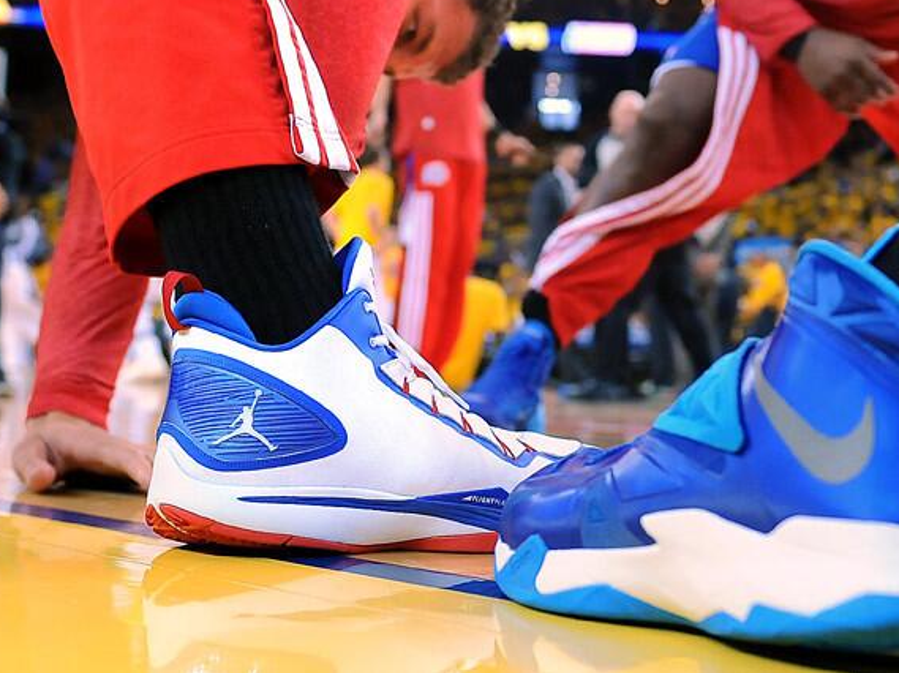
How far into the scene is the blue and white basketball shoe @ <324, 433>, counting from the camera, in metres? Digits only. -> 1.18
